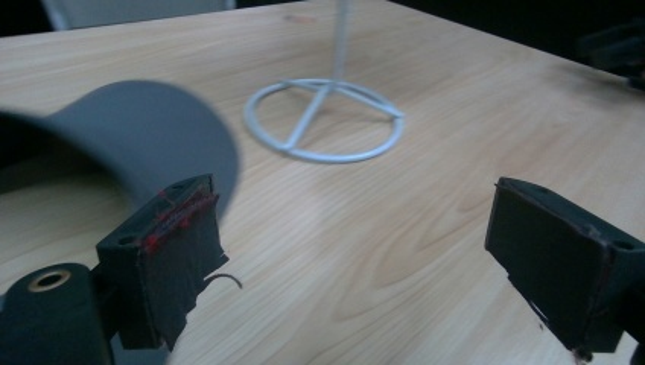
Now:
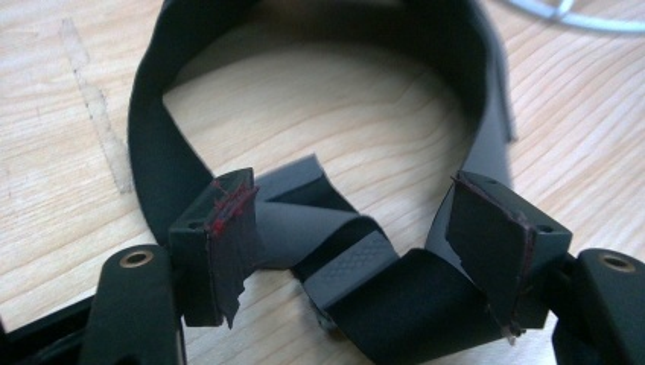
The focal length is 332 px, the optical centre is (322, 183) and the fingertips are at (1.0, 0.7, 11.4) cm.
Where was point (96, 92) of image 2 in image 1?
out of view
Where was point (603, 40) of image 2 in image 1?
[318, 167]
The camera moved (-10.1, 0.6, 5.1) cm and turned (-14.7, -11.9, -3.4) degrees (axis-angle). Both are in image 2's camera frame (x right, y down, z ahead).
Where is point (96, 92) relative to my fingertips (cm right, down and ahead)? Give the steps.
Match in image 1: out of view, so can't triangulate
Estimated depth ≈ 16.5 cm
Right of the camera ≈ -11.4 cm
Down from the camera ≈ -4.6 cm
Offset = (right, down, depth) - fingertips = (-11.4, -4.6, 16.5) - (1.0, 0.7, 11.4) = (-12.4, -5.3, 5.1) cm
Between the fingers? no
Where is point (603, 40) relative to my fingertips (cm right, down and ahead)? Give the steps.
Match in image 1: (318, 167)
Lens distortion: small
Without the rotation = (318, 167) rotated by (14.7, 11.9, 3.4) degrees = (393, 79)
Shift in x = 393 - 603 = -210 px
Pixels from centre = 393 - 322 = 71 px
Depth = (focal length × move right - pixels from centre × move ahead) / shift = (332 × (-10.1) - 71 × 5.1) / (-210) = (-3353.2 - 362.1) / (-210) = -3715.3 / (-210) = 17.7 cm
Right of the camera = (x - centre x) × depth / focal length = (603 - 322) × 17.7 / 332 = 15.0 cm
Down from the camera = (y - centre y) × depth / focal length = (40 - 183) × 17.7 / 332 = -7.6 cm
Offset = (right, down, depth) - fingertips = (15.0, -7.6, 17.7) - (1.0, 0.7, 11.4) = (14.0, -8.3, 6.3) cm
Between the fingers? no
